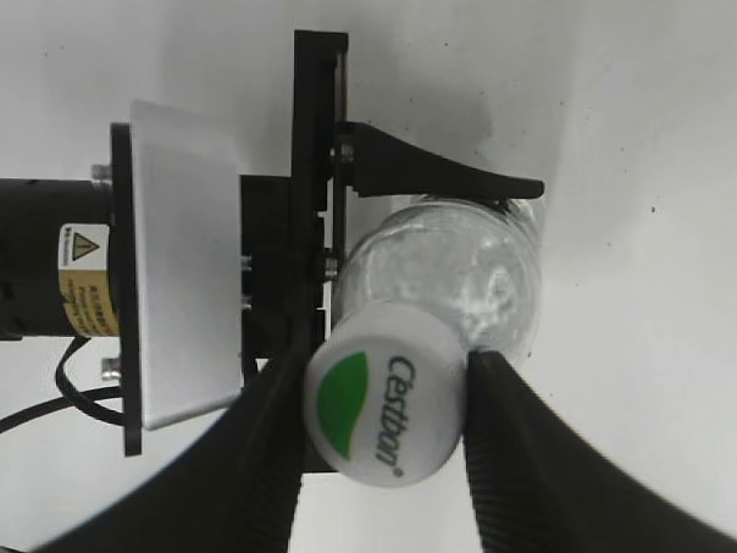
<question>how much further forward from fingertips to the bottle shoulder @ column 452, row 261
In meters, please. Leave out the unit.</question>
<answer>0.054</answer>
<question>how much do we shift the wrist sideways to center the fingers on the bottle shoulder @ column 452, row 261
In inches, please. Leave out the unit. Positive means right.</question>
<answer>0.8</answer>
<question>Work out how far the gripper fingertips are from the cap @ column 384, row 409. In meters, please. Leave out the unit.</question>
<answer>0.013</answer>
